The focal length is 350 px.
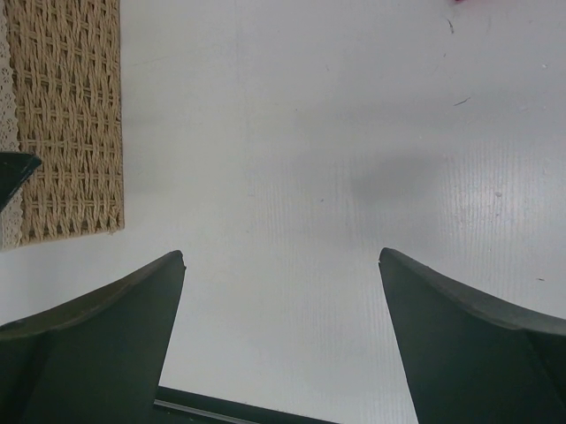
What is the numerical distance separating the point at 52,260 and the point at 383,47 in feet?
1.844

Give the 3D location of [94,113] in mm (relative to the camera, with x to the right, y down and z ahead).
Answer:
(-231, -126, 415)

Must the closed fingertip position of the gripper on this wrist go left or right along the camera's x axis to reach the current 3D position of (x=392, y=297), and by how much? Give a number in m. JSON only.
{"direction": "right", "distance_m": 0.044}

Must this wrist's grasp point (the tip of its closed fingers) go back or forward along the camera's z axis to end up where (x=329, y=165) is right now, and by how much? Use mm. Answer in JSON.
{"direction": "forward", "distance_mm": 214}

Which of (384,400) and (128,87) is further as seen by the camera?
(128,87)

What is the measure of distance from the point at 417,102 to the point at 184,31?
28.4cm

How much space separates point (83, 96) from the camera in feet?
1.311

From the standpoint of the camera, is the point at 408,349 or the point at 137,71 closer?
the point at 408,349

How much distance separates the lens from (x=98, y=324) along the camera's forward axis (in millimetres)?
82

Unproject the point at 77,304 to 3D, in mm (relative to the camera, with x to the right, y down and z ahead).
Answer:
(-54, 23, 90)

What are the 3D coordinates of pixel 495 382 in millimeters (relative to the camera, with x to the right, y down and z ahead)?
(43, 34, 69)

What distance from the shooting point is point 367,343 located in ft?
1.216

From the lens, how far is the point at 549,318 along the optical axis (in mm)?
74

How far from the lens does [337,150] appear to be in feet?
1.176

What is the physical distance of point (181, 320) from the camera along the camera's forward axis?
46.0 cm

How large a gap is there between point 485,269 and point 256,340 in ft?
0.865

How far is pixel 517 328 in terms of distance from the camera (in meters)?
0.064

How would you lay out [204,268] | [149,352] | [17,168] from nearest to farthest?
[149,352], [17,168], [204,268]

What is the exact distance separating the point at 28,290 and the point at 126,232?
256 mm

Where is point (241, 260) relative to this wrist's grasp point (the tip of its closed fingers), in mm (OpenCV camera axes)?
(-49, 35, 266)

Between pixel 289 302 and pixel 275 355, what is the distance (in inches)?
2.83

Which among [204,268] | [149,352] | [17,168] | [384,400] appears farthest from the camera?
[204,268]

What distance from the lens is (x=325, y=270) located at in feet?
1.243

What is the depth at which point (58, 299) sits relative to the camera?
551mm

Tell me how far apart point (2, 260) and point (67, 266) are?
165 millimetres

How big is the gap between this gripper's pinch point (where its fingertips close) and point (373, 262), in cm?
23.1
